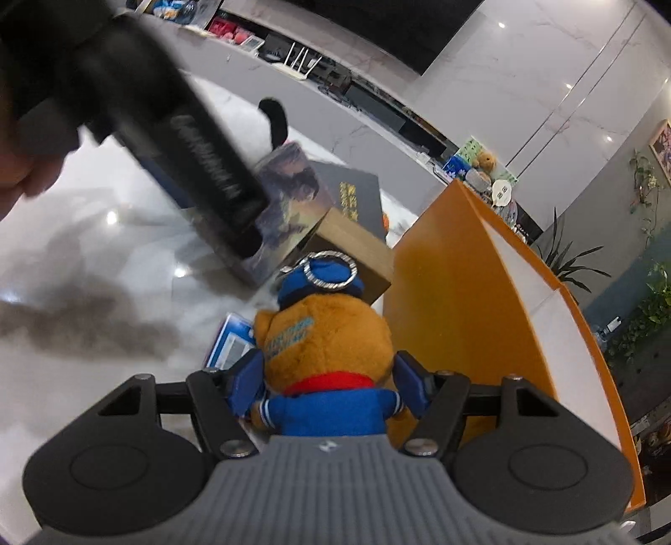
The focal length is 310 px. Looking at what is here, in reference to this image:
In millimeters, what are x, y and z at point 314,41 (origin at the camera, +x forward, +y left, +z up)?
(1536, 88, 1533)

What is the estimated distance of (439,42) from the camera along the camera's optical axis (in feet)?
4.12

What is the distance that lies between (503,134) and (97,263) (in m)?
1.93

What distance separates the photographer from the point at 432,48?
1293mm

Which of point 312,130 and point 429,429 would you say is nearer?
point 429,429

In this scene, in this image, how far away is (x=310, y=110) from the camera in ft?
5.37

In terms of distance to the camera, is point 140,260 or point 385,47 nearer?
point 140,260

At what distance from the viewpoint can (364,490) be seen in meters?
0.04

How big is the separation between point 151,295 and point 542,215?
1.96 metres

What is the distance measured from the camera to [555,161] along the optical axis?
4.457 feet

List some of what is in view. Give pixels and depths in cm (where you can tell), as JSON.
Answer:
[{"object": "brown teddy bear", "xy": [327, 335]}, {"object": "big orange box", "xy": [461, 302], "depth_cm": 19.5}, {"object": "blue framed card", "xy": [230, 343]}]

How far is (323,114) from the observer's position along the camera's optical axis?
64.13 inches

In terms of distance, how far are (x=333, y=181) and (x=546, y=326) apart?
0.32m

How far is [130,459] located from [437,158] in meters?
2.01

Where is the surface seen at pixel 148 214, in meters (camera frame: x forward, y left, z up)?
(0.201, 0.134, 0.052)

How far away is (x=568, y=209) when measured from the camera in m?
1.46

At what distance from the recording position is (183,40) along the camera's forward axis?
155.2 cm
